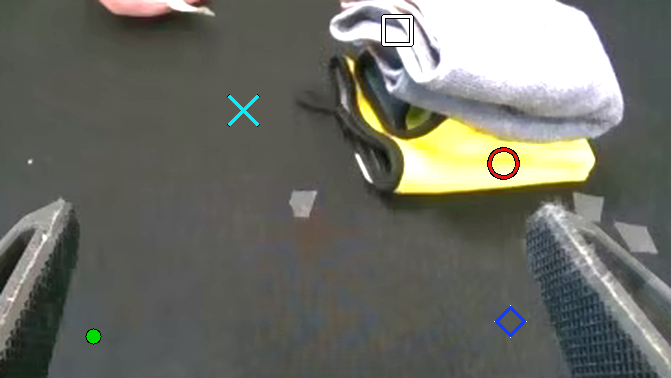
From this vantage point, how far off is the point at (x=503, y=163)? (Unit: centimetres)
Roughly 44.9 cm.
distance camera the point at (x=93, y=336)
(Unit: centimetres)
Roughly 33.3 cm from the viewpoint.
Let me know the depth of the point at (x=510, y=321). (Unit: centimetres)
Around 37.7 cm.
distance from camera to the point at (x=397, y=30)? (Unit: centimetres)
The depth is 45.1 cm.
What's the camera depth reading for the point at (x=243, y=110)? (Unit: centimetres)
Roughly 50.9 cm from the viewpoint.
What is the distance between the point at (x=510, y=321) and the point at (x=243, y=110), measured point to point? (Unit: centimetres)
The distance is about 27.0 cm.
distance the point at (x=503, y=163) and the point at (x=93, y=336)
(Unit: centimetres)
Approximately 30.3 cm.
